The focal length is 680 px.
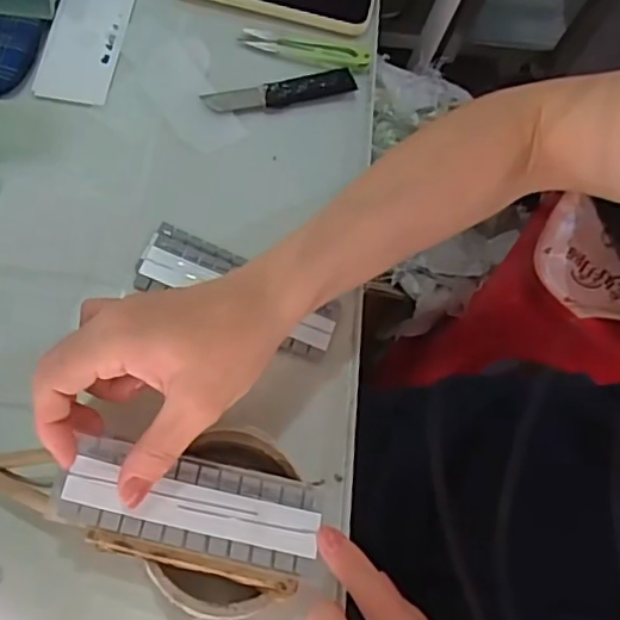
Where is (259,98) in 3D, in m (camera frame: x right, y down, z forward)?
(-0.039, -0.159, 0.495)

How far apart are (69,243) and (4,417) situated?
0.382 feet

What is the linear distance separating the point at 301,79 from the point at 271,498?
314 millimetres

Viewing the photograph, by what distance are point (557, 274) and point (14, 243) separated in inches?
26.74

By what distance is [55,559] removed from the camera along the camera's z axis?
34.8cm

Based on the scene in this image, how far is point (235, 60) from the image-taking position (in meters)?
0.511

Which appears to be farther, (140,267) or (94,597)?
(140,267)

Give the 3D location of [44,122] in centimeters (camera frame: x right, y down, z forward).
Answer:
(-18.8, -13.4, 45.0)

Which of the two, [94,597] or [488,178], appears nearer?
[94,597]

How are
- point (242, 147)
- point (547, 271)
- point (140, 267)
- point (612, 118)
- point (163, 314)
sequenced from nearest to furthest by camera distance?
point (163, 314) → point (612, 118) → point (140, 267) → point (242, 147) → point (547, 271)

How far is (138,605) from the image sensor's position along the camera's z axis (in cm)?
34.4

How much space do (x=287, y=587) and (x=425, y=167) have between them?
0.737 ft

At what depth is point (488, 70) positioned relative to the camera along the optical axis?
1615mm

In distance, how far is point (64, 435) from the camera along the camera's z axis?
0.307m

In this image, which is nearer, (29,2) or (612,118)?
(612,118)

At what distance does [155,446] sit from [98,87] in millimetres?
293

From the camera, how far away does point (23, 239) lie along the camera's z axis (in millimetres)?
409

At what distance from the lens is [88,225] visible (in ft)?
1.391

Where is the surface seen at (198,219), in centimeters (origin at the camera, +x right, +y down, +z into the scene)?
(-7.5, -6.1, 44.3)

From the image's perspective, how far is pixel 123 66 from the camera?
1.603 feet

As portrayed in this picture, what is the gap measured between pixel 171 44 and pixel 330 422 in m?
0.313

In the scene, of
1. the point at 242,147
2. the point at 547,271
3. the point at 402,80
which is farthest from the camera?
the point at 402,80

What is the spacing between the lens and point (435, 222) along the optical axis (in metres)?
0.391
